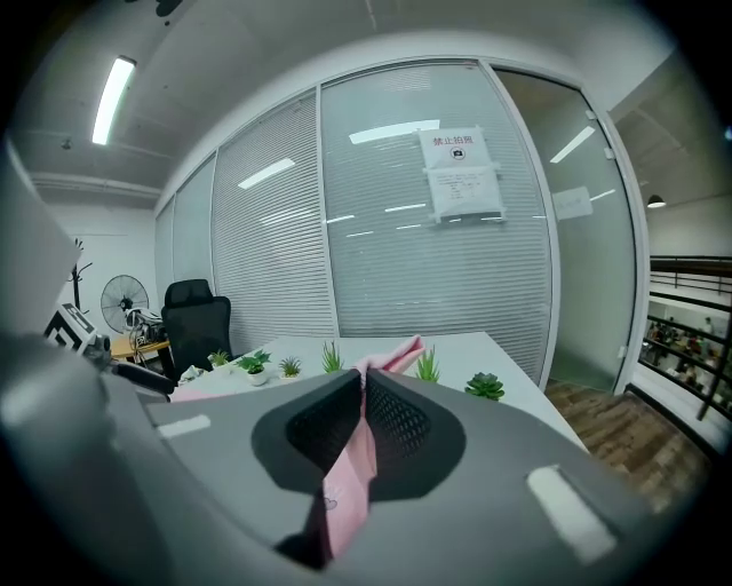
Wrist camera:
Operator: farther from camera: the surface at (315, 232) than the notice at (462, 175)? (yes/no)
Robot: yes
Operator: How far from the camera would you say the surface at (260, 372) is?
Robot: 0.433 m
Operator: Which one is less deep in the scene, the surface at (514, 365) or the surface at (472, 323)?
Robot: the surface at (514, 365)
